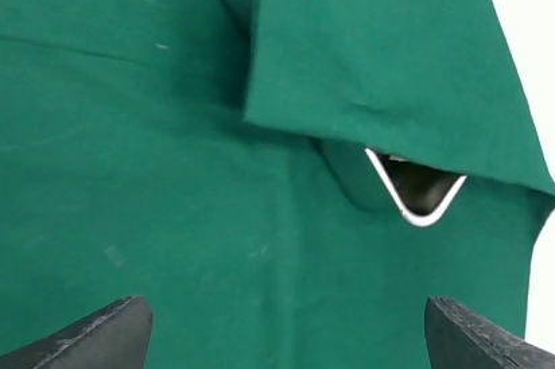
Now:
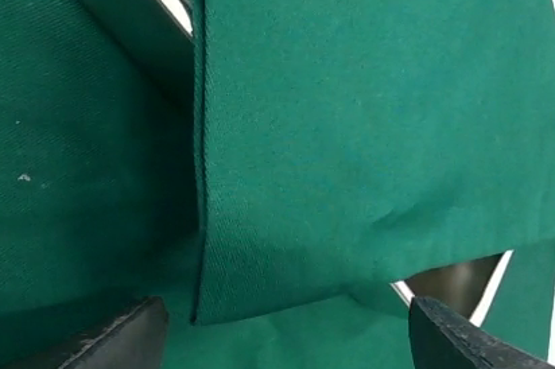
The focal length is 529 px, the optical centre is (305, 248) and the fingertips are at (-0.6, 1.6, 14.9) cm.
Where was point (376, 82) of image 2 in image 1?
[360, 25]
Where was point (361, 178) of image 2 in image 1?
[347, 75]
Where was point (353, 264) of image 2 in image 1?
[337, 120]
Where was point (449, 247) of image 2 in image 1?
[407, 144]
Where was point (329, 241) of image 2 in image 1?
[322, 97]
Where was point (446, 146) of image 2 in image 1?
[409, 79]
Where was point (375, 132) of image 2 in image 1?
[358, 52]
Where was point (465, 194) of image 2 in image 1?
[423, 117]
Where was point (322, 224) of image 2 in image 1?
[319, 87]
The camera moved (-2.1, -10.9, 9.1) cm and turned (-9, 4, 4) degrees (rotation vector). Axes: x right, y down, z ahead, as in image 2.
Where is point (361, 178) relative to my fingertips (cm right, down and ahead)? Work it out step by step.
Same point in image 1: (347, 75)
Lens distortion: small
With the camera's turn undone = (347, 75) rotated by (9, -4, -4) degrees = (296, -24)
Disparity in y = -24 − 178 = -202 px
Pixels from centre = -24 − 248 = -272 px
Depth = (focal length × move down − pixels from centre × move ahead) ÷ disparity = (529 × (-10.9) − (-272) × 9.1) ÷ (-202) = (-5766.1 − (-2475.2)) ÷ (-202) = -3290.9 ÷ (-202) = 16.3 cm
Right of the camera = (x − centre x) × depth ÷ focal length = (361 − 305) × 16.3 ÷ 529 = 1.7 cm
Down from the camera = (y − centre y) × depth ÷ focal length = (178 − 248) × 16.3 ÷ 529 = -2.2 cm
From the fingertips = (right, down, depth) − fingertips = (1.7, -2.2, 16.3) − (-0.6, 1.6, 14.9) = (2.3, -3.8, 1.4) cm
Between the fingers? no
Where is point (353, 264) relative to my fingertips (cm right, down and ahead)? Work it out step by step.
Same point in image 1: (337, 120)
Lens distortion: small
With the camera's turn undone = (337, 120) rotated by (9, -4, -4) degrees = (288, 27)
Disparity in y = 27 − 264 = -237 px
Pixels from centre = 27 − 248 = -221 px
Depth = (focal length × move down − pixels from centre × move ahead) ÷ disparity = (529 × (-10.9) − (-221) × 9.1) ÷ (-237) = (-5766.1 − (-2011.1)) ÷ (-237) = -3755 ÷ (-237) = 15.8 cm
Right of the camera = (x − centre x) × depth ÷ focal length = (353 − 305) × 15.8 ÷ 529 = 1.4 cm
Down from the camera = (y − centre y) × depth ÷ focal length = (264 − 248) × 15.8 ÷ 529 = 0.5 cm
From the fingertips = (right, down, depth) − fingertips = (1.4, 0.5, 15.8) − (-0.6, 1.6, 14.9) = (2.0, -1.1, 0.9) cm
Between the fingers? maybe
